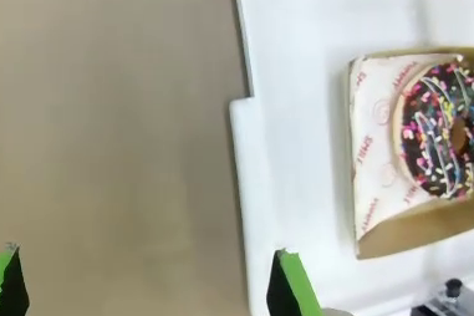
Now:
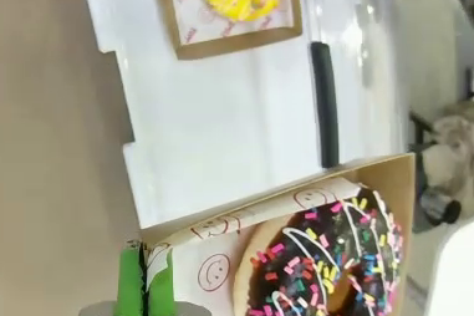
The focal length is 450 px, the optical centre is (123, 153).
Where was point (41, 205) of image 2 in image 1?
[79, 205]
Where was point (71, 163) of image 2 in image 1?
[139, 134]
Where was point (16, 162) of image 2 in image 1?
[46, 123]
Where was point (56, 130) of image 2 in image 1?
[119, 72]
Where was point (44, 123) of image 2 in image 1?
[100, 60]
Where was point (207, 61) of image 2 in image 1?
out of view
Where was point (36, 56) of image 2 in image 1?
out of view
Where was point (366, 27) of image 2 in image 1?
out of view
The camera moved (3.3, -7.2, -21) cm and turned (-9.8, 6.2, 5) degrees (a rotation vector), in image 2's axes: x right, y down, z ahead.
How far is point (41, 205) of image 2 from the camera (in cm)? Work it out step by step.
In image 1: (79, 205)
Lens distortion: small
Without the rotation = (79, 205) rotated by (9.8, -6.2, -5) degrees = (31, 134)
Shift in y = 134 - 205 = -71 px
Pixels from centre = 134 - 153 = -19 px
Depth = (focal length × move down - pixels from centre × move ahead) / shift = (450 × (-7.2) - (-19) × (-21)) / (-71) = (-3240 - 399) / (-71) = -3639 / (-71) = 51.3 cm
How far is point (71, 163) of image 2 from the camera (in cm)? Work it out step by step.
In image 1: (139, 134)
Lens distortion: small
Without the rotation = (139, 134) rotated by (9.8, -6.2, -5) degrees = (85, 56)
Shift in y = 56 - 163 = -107 px
Pixels from centre = 56 - 153 = -97 px
Depth = (focal length × move down - pixels from centre × move ahead) / shift = (450 × (-7.2) - (-97) × (-21)) / (-107) = (-3240 - 2037) / (-107) = -5277 / (-107) = 49.3 cm
